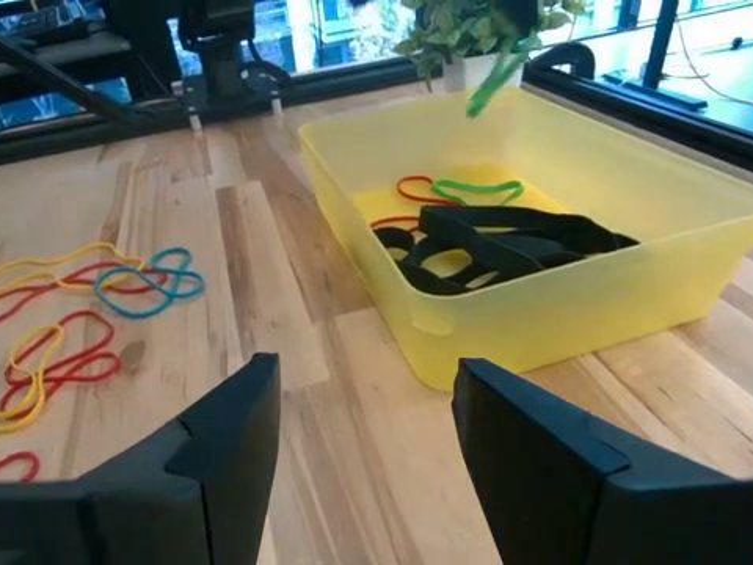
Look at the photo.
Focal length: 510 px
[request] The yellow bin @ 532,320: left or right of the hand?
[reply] right
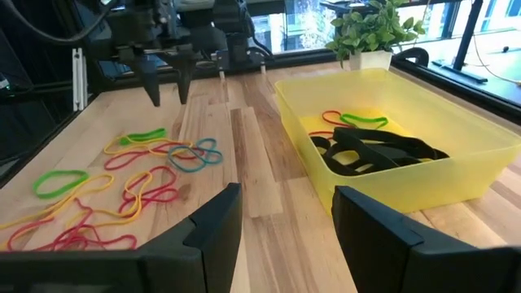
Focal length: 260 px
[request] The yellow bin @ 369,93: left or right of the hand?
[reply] right
